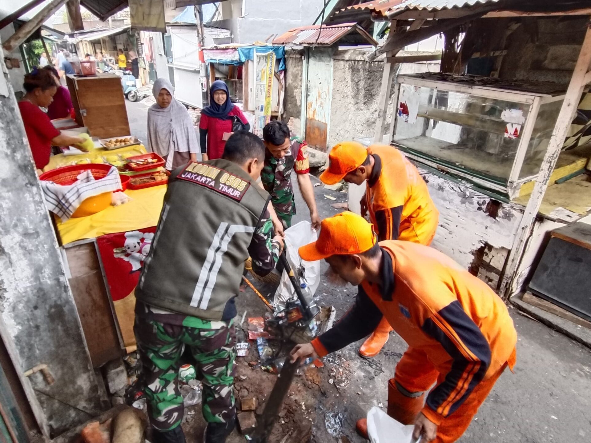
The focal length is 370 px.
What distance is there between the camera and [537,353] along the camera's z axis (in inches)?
135

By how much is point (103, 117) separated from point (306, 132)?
5.19 meters

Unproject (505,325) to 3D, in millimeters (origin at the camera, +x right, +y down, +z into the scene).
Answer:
(944, 472, 1748)

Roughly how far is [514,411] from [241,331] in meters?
2.20

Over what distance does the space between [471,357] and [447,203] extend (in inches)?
116

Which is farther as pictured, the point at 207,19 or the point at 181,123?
the point at 207,19

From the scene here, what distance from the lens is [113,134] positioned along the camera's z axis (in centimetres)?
451

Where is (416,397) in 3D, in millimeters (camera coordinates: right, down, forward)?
(728, 1071, 2312)

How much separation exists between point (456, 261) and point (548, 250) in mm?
901

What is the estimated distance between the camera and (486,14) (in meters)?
3.27

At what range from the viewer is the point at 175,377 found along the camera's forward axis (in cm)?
202

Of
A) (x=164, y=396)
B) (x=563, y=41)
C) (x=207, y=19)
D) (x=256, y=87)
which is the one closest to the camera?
(x=164, y=396)

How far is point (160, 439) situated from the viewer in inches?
81.1

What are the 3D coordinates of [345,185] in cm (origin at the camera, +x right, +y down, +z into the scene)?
(89, -66, 683)

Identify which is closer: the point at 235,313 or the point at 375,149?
the point at 235,313

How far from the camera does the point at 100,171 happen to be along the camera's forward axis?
288cm

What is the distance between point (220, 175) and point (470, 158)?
3.41m

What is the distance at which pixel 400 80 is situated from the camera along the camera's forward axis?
439cm

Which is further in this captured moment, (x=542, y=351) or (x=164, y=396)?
(x=542, y=351)

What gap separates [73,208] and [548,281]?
4.29 m

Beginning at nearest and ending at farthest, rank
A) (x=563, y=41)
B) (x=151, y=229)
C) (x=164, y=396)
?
(x=164, y=396) < (x=151, y=229) < (x=563, y=41)

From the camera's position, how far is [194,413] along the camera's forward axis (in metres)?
2.59

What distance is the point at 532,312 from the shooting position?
385cm
